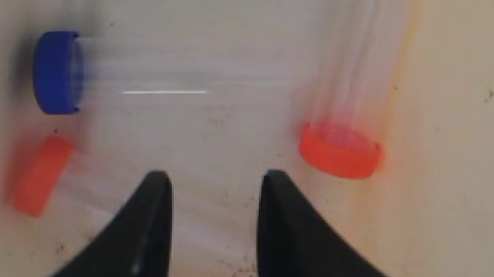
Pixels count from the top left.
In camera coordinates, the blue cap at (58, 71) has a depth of 8 inches.
